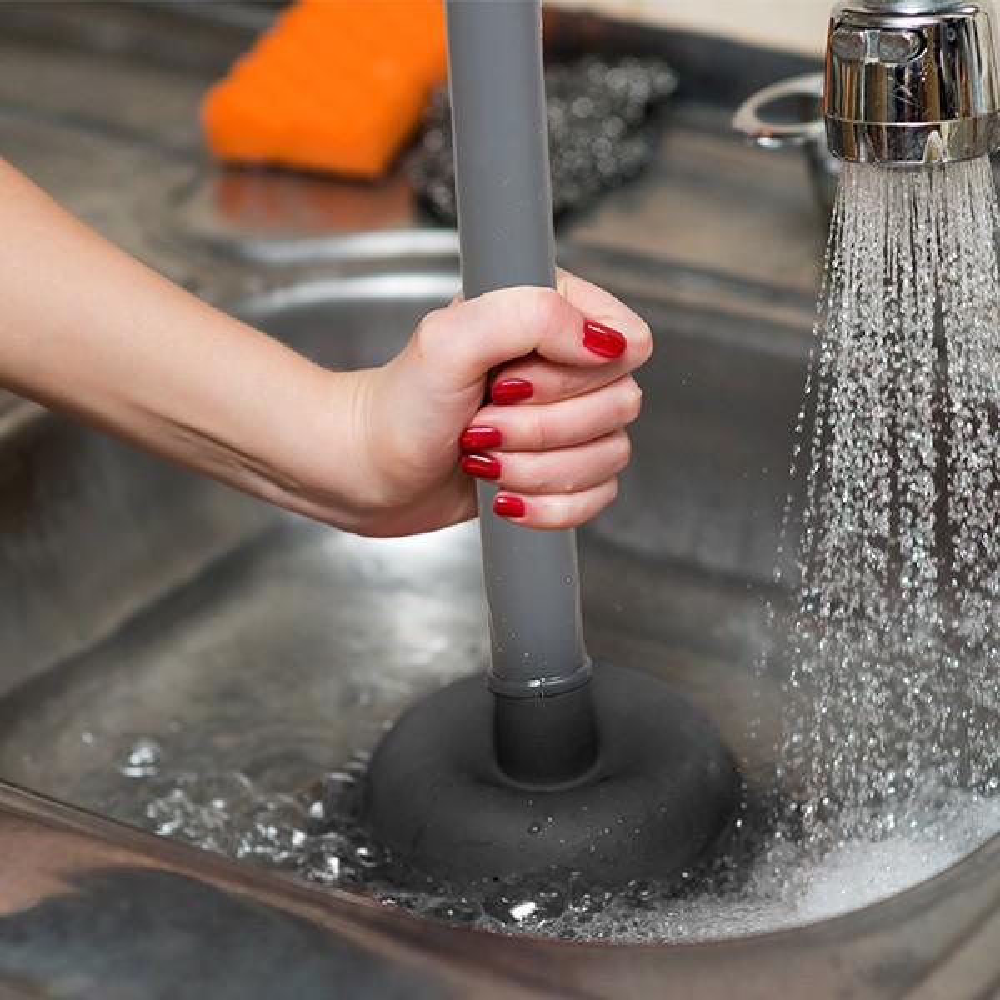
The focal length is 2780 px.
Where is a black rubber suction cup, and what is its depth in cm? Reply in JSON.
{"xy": [549, 814], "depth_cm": 98.9}
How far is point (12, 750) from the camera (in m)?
1.134
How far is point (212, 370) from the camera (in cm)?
99.5
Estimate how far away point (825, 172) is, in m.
1.223
